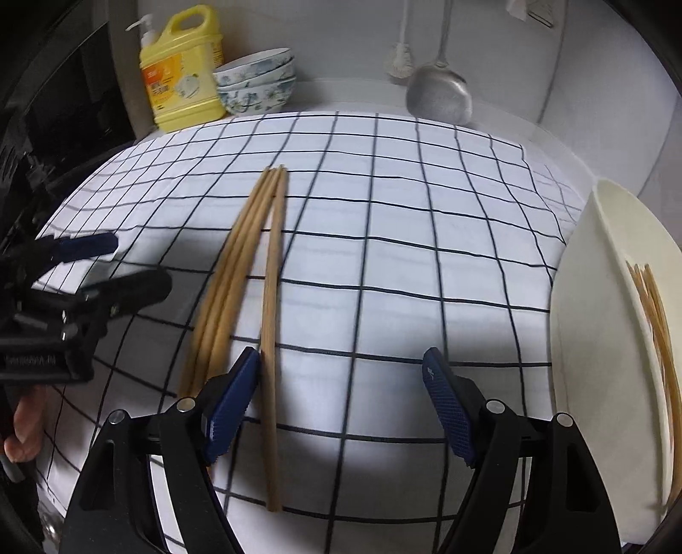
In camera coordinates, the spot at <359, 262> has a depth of 0.154 metres.
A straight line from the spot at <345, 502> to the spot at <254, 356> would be 0.076 metres long.
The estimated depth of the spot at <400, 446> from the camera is 0.098 metres.
